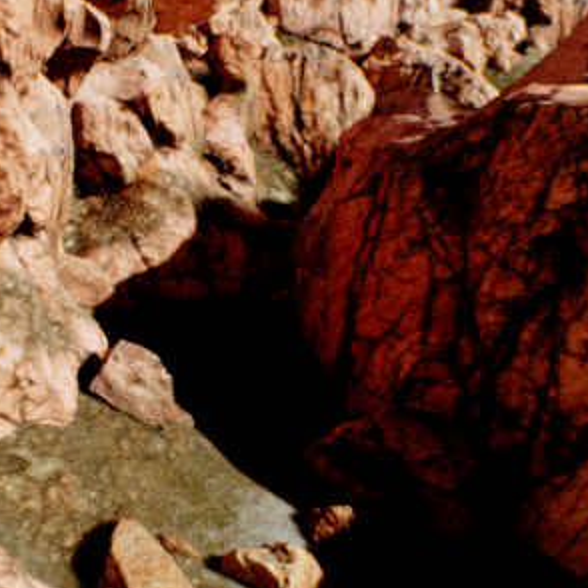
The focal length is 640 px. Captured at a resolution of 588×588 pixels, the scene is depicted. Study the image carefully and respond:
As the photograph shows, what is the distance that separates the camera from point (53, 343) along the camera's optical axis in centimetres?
1853

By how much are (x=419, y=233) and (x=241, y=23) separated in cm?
3539

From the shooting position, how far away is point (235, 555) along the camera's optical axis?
14.5 meters

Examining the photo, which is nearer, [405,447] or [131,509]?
[131,509]

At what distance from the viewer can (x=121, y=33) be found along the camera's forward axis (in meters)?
30.9

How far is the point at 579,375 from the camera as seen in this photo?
19386 mm

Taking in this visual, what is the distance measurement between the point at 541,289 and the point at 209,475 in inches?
421

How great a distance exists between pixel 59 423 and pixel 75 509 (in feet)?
11.0

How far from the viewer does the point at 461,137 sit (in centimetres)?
2399

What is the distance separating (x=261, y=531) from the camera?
16.4 metres

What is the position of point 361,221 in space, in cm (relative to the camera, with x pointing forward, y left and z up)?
(2569, -223, 260)

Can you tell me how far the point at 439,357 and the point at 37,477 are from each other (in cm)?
1268

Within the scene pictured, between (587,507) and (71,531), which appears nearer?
(71,531)

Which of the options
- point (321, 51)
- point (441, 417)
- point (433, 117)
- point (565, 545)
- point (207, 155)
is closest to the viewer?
point (565, 545)

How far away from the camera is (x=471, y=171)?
23.4m

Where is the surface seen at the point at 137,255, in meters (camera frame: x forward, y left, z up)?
(26.66, 6.76, 1.59)

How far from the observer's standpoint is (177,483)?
16.8 metres

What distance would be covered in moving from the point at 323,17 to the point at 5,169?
160 ft

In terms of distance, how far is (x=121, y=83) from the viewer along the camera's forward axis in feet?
99.1

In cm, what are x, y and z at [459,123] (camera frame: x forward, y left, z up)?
(2474, -534, 573)

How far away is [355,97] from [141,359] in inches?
1298

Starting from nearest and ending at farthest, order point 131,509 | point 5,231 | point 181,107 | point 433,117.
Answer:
point 131,509 < point 5,231 < point 433,117 < point 181,107
